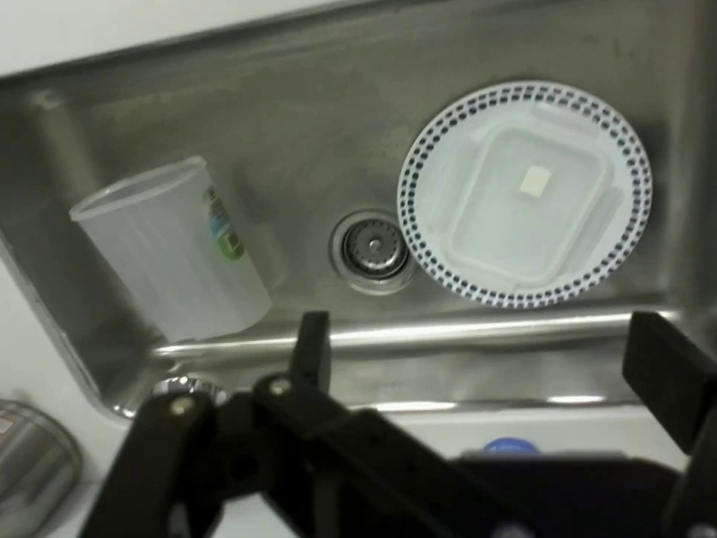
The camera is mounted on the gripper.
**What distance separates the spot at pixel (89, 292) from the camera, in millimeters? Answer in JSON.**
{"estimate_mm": 736}

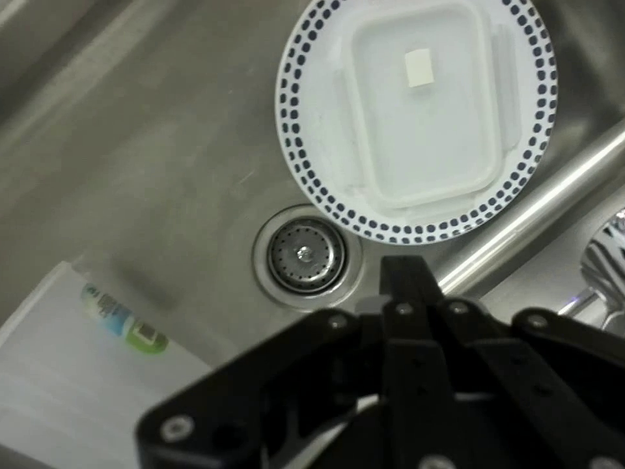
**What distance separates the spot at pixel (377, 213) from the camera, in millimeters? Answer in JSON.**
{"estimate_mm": 475}

